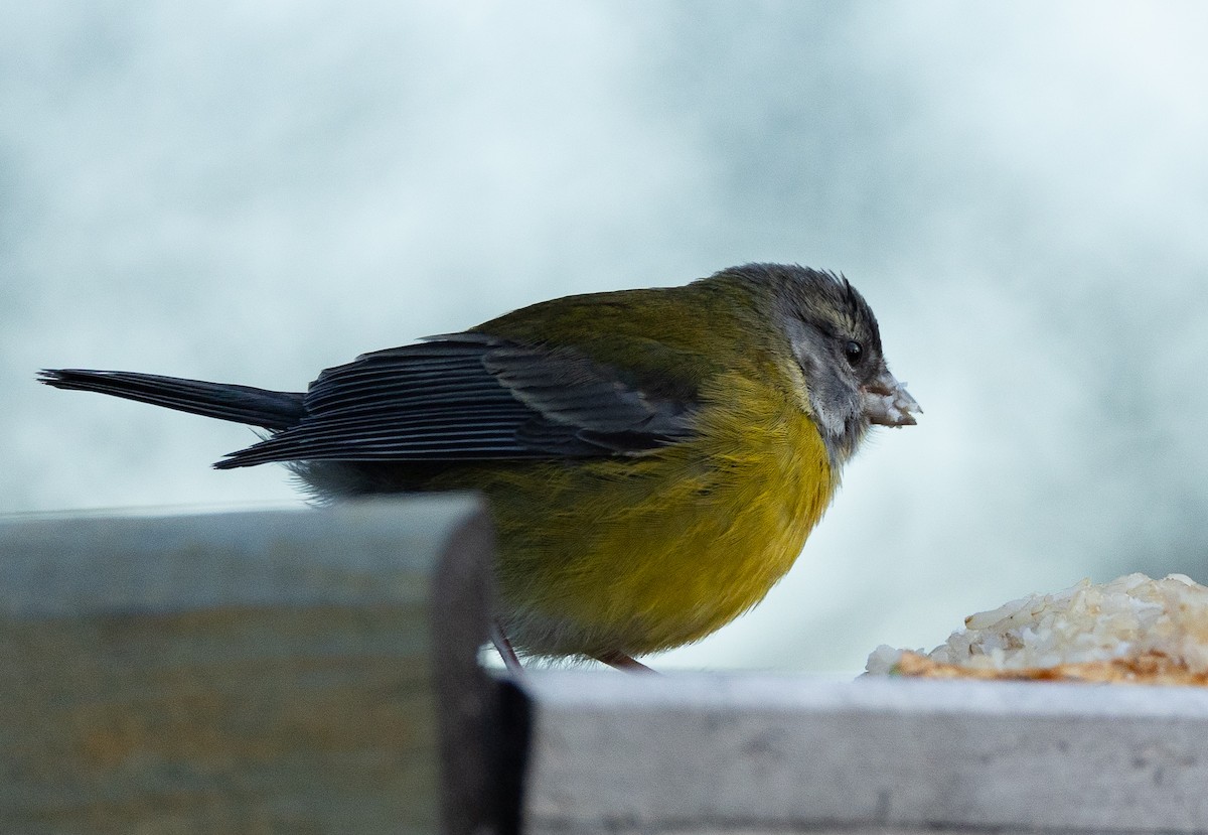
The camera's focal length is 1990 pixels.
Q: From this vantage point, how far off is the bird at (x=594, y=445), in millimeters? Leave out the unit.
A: 334
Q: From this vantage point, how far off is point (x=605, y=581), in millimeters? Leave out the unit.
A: 324
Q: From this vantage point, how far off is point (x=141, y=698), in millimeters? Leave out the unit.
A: 195
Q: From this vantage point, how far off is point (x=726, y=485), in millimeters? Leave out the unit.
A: 331
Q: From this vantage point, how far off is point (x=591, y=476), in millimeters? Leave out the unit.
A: 331
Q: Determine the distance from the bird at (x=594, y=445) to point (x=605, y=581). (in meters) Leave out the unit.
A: 0.025
